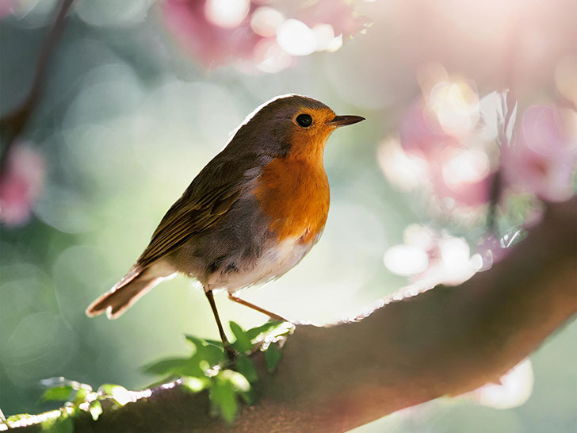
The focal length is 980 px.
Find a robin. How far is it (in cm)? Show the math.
Position in the image: (243, 208)
Opposite edges: (115, 318), (336, 116)
Size in pixels = √((336 - 115)² + (318 - 116)²) = 299 px
Physical size ≈ 11.3 cm
Distance from the camera = focal length · physical size / size in pixels = 980 · 11.3 / 299 = 37.0 cm
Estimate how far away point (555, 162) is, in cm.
38.0
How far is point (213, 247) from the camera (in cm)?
36.7
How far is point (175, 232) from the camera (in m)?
0.38
